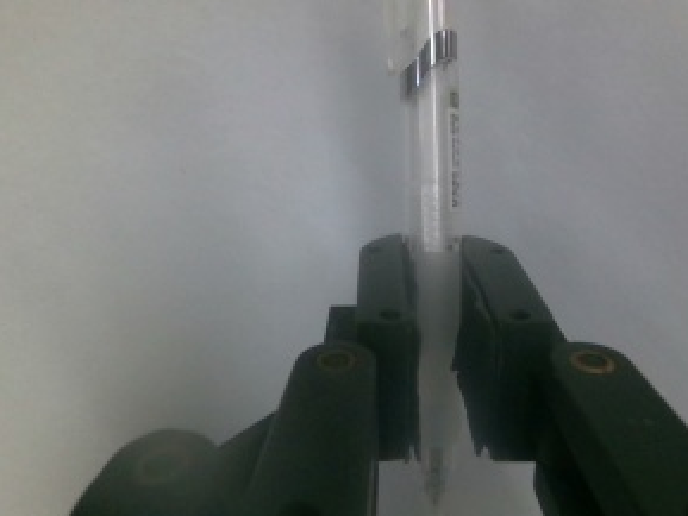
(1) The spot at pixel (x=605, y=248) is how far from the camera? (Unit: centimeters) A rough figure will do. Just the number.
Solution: 13
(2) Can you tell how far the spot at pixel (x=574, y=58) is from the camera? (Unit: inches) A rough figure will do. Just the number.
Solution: 6
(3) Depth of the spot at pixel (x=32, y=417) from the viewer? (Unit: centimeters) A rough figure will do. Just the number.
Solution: 14
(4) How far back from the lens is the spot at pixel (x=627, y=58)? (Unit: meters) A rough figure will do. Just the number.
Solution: 0.14
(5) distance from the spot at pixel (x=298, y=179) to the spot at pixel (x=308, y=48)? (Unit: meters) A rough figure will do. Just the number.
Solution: 0.04
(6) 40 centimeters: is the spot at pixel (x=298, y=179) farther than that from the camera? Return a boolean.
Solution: False
